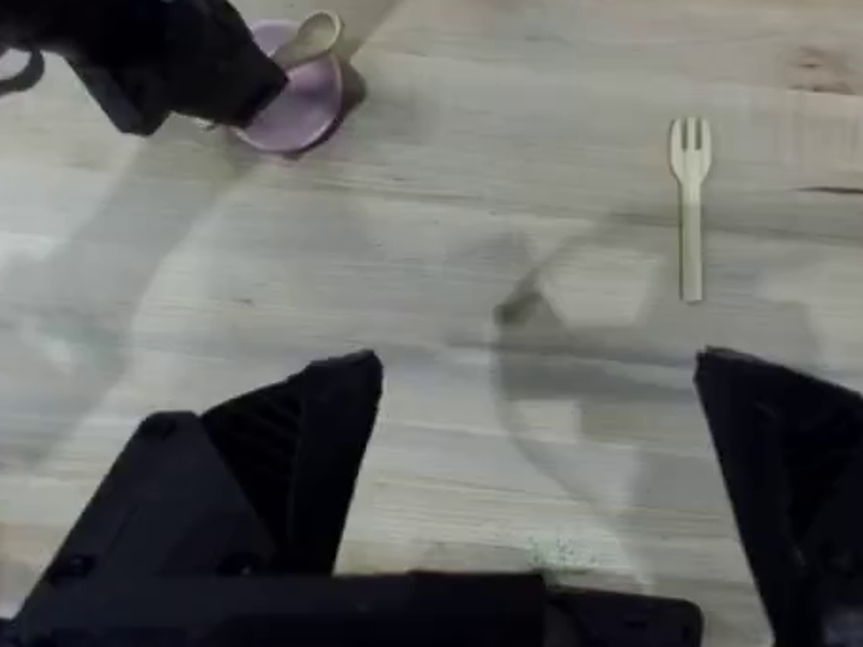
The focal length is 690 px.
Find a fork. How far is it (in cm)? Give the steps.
Pixel: (689, 198)
Edges: (690, 118), (690, 302)
Apparent size = 302 - 118 = 184 px
Actual size ~ 11.4 cm
Depth = focal length * actual size / apparent size = 690 * 11.4 / 184 = 42.8 cm
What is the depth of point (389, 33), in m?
0.431
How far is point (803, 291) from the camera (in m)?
0.438
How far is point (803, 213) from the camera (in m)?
0.433
